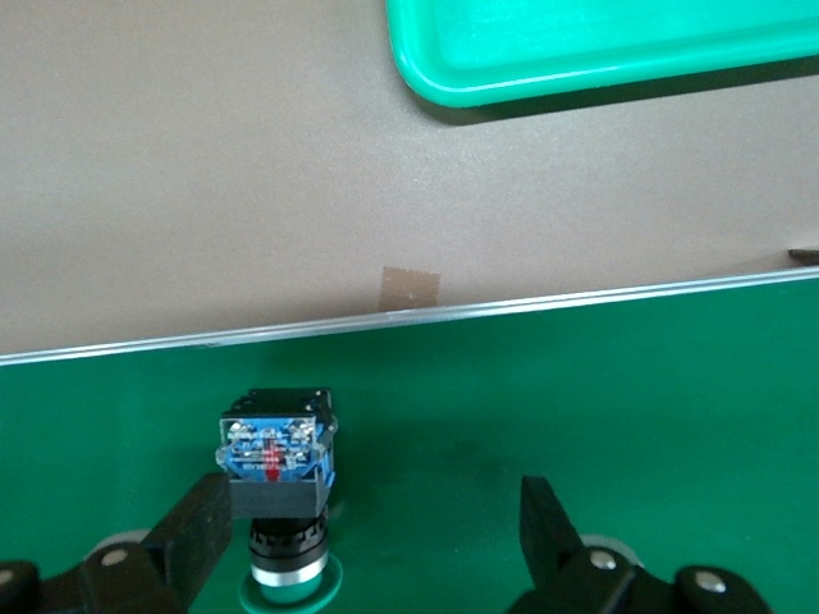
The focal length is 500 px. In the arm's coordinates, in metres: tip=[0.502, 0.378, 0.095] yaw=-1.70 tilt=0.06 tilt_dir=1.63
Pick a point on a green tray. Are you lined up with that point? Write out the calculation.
Green tray: pixel (602, 53)
Going straight down, the gripper lands at: (390, 446)
Offset right in the picture ≈ 0.096 m
Offset up in the picture ≈ 0.168 m
Picture right, in the arm's axes = (cos(yaw), sin(yaw)) = (cos(-1.70), sin(-1.70)) = (-0.129, -0.992)
Picture up, in the arm's axes = (-sin(yaw), cos(yaw)) = (0.992, -0.129)
Move = offset right * picture right + offset up * picture up = 0.096 * (-0.129, -0.992) + 0.168 * (0.992, -0.129) = (0.154, -0.117) m
New position = tip + move = (0.502, 0.378) + (0.154, -0.117) = (0.656, 0.261) m
Distance to move = sqrt(0.154^2 + (-0.117)^2) = 0.193 m
Lined up (within 0.02 m)? 0.193 >= 0.02, so no
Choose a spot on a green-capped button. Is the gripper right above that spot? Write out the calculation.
Green-capped button: pixel (275, 462)
Going straight down, the gripper lands at: (390, 446)
Offset right in the picture ≈ -0.036 m
Offset up in the picture ≈ 0.007 m, ignoring height (the point only appears below the landing spot because of the viewpoint)
Picture right, in the arm's axes = (cos(yaw), sin(yaw)) = (cos(-1.70), sin(-1.70)) = (-0.129, -0.992)
Picture up, in the arm's axes = (-sin(yaw), cos(yaw)) = (0.992, -0.129)
Move = offset right * picture right + offset up * picture up = -0.036 * (-0.129, -0.992) + 0.007 * (0.992, -0.129) = (0.012, 0.035) m
New position = tip + move = (0.502, 0.378) + (0.012, 0.035) = (0.514, 0.413) m
Distance to move = sqrt(0.012^2 + 0.035^2) = 0.037 m
Lined up (within 0.02 m)? 0.037 >= 0.02, so no
